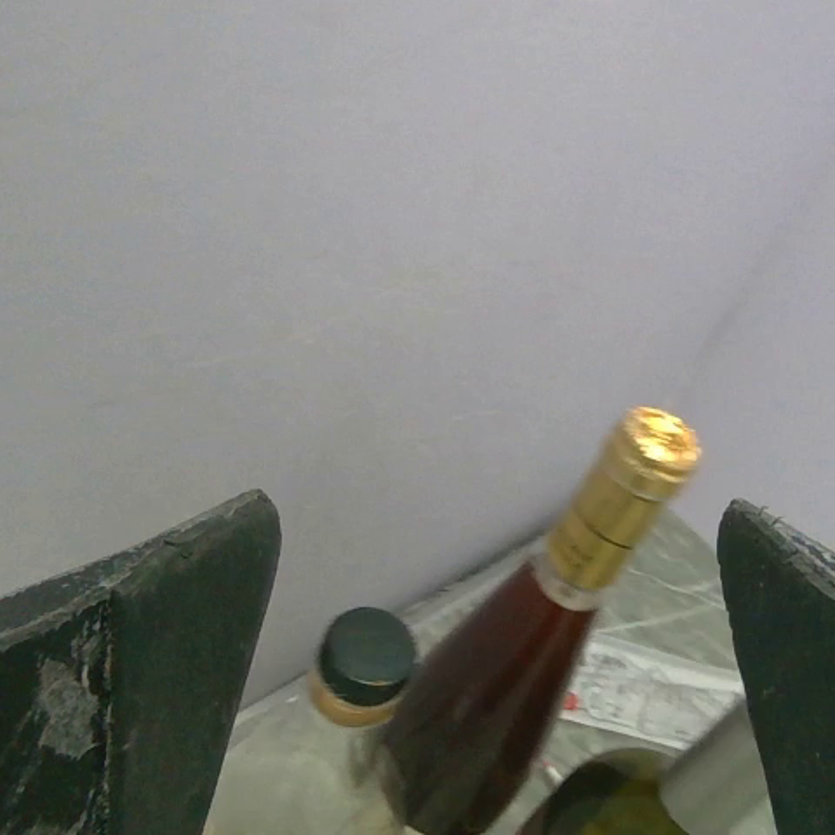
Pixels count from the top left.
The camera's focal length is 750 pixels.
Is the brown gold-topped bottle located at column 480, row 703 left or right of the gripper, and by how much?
1.2 cm to the left

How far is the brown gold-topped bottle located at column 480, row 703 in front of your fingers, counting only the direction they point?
1.9 cm

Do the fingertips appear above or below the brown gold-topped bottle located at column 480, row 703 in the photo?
above

